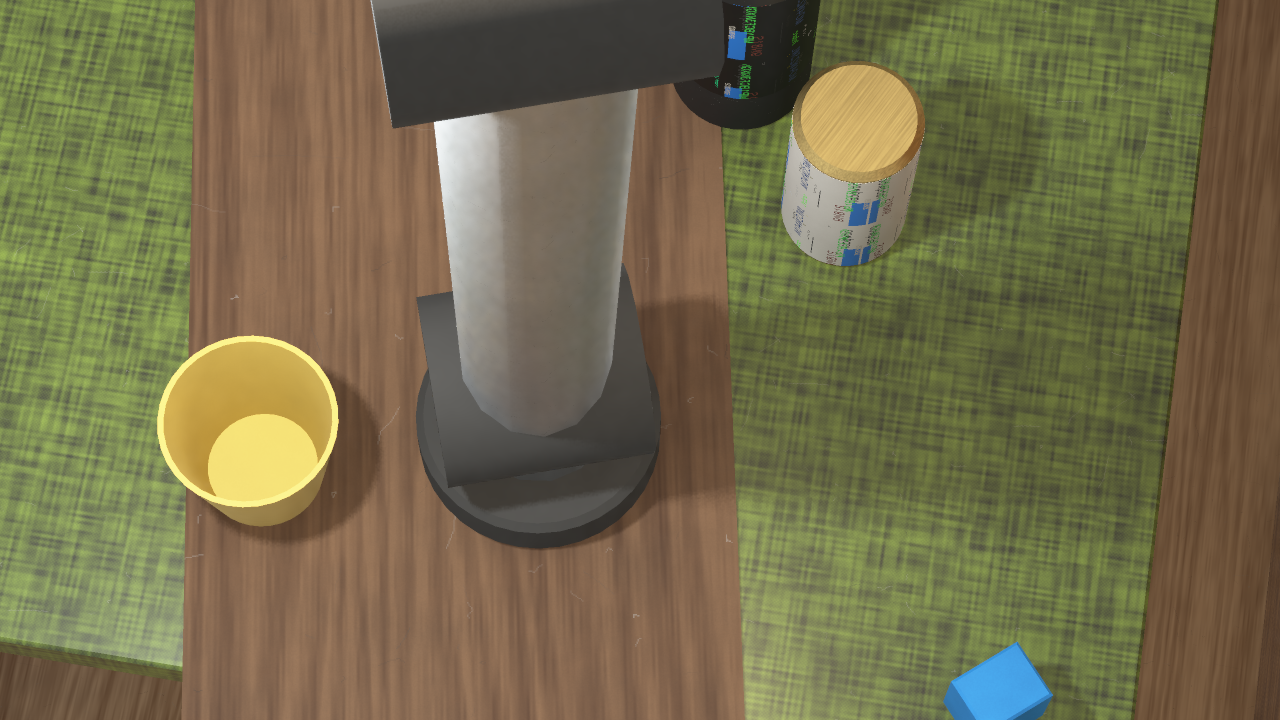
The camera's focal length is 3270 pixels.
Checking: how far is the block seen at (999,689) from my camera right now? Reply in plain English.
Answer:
Relative to the camera, the block seen at (999,689) sits at a depth of 1.6 m.
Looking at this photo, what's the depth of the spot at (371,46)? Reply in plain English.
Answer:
The image puts the spot at (371,46) at a depth of 1.8 m.
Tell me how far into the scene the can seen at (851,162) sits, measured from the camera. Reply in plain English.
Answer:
The can seen at (851,162) sits 1.6 m from the camera.
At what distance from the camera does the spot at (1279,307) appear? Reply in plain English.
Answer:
The range from the camera to the spot at (1279,307) is 2.7 m.
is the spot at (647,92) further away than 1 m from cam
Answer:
Yep
